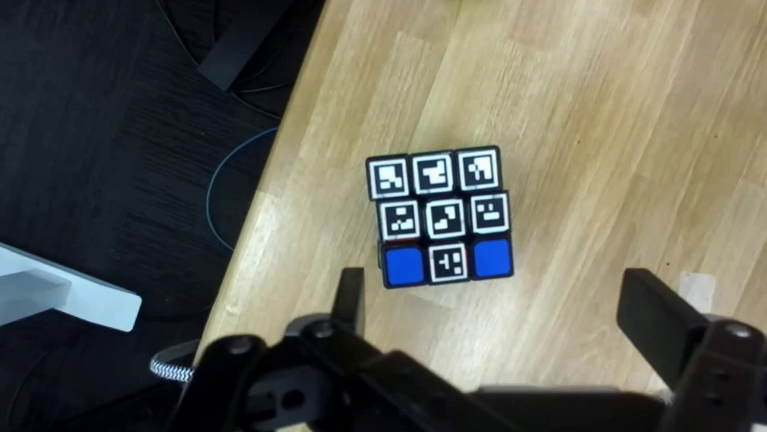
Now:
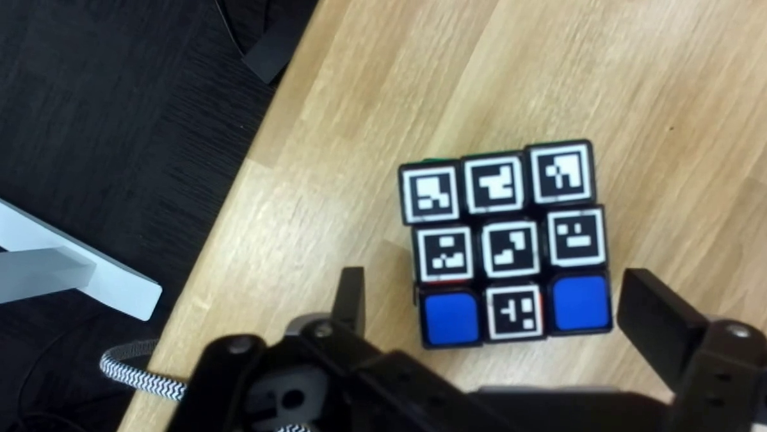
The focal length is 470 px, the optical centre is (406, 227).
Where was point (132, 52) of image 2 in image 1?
[81, 67]
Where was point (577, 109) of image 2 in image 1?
[510, 133]
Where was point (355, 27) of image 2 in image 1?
[335, 82]
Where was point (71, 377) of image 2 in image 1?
[58, 395]
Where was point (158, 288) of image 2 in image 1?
[138, 299]
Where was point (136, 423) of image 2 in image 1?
hidden
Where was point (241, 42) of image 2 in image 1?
[193, 51]
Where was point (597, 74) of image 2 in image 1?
[522, 105]
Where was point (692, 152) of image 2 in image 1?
[594, 158]
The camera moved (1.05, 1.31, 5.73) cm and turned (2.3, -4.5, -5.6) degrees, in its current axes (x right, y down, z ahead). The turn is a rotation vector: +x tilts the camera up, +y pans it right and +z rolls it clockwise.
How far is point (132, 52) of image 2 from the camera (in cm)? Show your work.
Match in image 1: (81, 67)
Lens distortion: small
Without the rotation = (81, 67) rotated by (-2.3, 4.5, 5.6) degrees = (152, 68)
Shift in x = 152 - 132 = 20 px
Pixels from centre = 152 - 406 = -254 px
Depth = (focal length * move right - pixels from centre * move ahead) / shift = (470 * 1.05 - (-254) * 5.73) / 20 = (493.5 - (-1455.42)) / 20 = 1948.92 / 20 = 97.4 cm
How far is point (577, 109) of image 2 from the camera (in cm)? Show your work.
Match in image 1: (510, 133)
Lens distortion: small
Without the rotation = (510, 133) rotated by (-2.3, 4.5, 5.6) degrees = (557, 163)
Shift in y = 163 - 109 = 54 px
Pixels from centre = 163 - 227 = -64 px
Depth = (focal length * move down - pixels from centre * move ahead) / shift = (470 * 1.31 - (-64) * 5.73) / 54 = (615.7 - (-366.72)) / 54 = 982.42 / 54 = 18.2 cm
